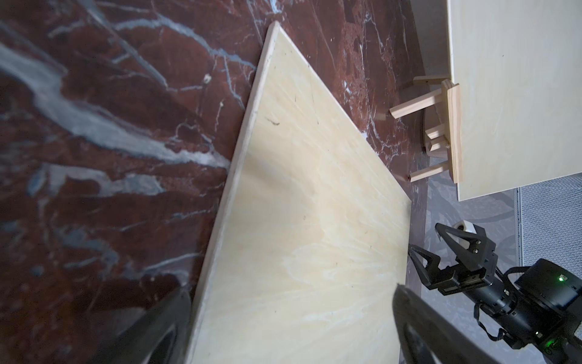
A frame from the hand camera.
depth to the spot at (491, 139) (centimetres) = 35
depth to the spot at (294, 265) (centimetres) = 15
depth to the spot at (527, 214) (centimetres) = 51
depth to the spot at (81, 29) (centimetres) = 7
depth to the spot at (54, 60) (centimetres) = 7
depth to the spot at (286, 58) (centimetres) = 14
